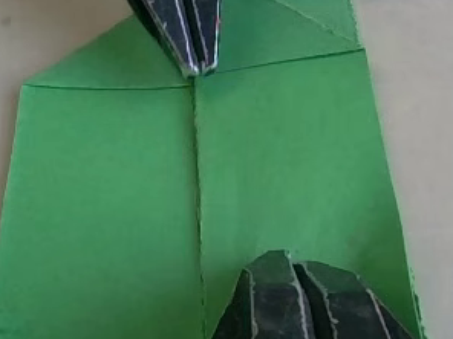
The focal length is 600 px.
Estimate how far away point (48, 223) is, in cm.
10.9
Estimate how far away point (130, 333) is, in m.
0.099
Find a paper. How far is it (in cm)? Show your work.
Location: (152, 184)
Endpoints: (1, 219), (380, 140)
Size in pixels = √((380 − 1)² + (219 − 140)²) = 387 px
True size ≈ 7.2 cm
Distance from the camera = focal length × true size ÷ size in pixels = 600 × 7.2 ÷ 387 = 11.2 cm
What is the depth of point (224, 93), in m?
0.122
